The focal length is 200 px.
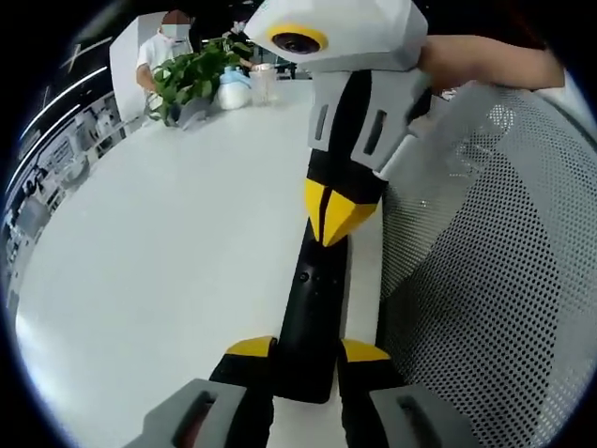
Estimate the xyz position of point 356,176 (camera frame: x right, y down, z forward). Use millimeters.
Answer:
(35, -30, 115)

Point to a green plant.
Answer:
(190, 79)

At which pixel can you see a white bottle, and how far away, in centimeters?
(233,94), 50.5 centimeters

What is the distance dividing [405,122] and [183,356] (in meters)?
0.208

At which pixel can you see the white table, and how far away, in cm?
[167,243], 18.5 cm

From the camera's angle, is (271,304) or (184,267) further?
(184,267)

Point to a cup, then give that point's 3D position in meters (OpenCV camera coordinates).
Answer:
[264, 84], at (-0.108, -0.425, 0.485)

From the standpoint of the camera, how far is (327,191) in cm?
13.9

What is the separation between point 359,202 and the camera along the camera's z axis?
11.8 centimetres

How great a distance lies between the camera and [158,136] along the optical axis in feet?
1.632

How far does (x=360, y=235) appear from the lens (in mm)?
183

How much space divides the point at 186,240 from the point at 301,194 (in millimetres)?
139

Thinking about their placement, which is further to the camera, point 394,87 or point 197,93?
point 197,93

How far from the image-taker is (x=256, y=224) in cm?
19.7

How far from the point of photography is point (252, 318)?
0.437 feet

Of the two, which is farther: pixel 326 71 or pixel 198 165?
pixel 198 165

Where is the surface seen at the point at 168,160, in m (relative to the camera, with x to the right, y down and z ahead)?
(-0.273, -0.139, 0.336)

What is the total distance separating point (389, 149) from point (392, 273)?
0.392 feet

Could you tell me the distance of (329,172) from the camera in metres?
0.134

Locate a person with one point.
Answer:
[172,41]

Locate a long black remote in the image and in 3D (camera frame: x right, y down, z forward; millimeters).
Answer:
[313, 313], at (9, 57, 117)

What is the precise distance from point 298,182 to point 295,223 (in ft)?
0.224

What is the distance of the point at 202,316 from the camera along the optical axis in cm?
13.3
